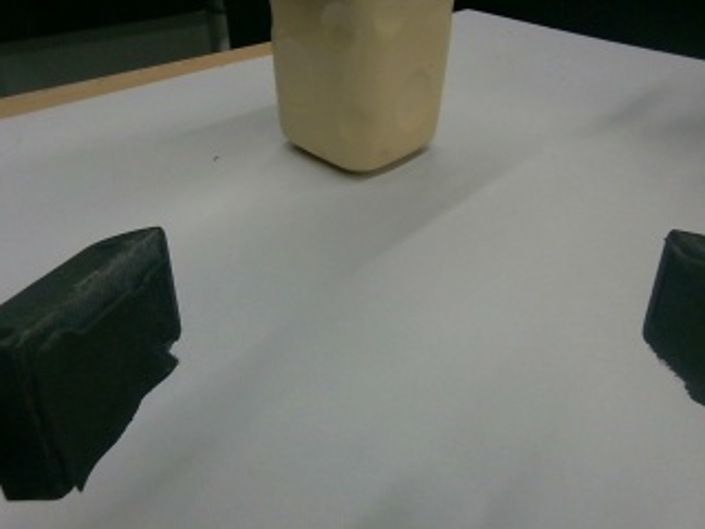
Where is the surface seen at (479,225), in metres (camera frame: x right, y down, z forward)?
(0.067, -0.020, 0.250)

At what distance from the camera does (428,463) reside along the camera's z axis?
0.147m

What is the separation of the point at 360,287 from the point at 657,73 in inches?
17.18

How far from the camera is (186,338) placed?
18.6 cm

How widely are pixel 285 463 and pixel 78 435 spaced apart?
0.092 m

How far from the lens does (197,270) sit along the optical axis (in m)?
0.218

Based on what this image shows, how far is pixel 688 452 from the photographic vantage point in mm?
150

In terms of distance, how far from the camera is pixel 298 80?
0.269 m

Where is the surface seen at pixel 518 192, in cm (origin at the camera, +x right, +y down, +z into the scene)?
(9.9, -4.2, 27.8)

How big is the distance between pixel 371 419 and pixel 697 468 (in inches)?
4.16

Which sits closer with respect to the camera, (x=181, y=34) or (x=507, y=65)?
(x=507, y=65)

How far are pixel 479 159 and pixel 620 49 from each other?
1.164ft

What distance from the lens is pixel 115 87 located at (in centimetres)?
43.4

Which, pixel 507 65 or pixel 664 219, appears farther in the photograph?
pixel 507 65

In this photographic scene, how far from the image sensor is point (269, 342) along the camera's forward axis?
0.606ft

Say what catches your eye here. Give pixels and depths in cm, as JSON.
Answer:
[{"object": "holder", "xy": [362, 80], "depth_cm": 24.3}]

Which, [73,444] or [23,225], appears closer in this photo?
[73,444]

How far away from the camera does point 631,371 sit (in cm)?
17.7
